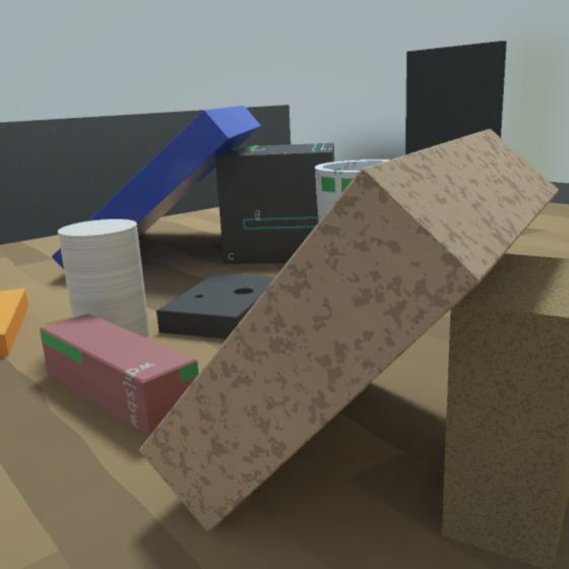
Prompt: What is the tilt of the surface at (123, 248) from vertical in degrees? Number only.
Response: 0

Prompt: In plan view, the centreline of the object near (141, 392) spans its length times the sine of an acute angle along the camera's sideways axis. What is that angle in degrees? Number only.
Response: 45

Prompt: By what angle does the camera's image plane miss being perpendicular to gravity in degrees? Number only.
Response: 73

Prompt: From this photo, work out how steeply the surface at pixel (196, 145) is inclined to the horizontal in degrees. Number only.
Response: 90

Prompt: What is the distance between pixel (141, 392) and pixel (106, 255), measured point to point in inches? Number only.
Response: 4

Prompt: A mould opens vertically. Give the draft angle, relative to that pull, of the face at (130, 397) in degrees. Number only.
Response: 0

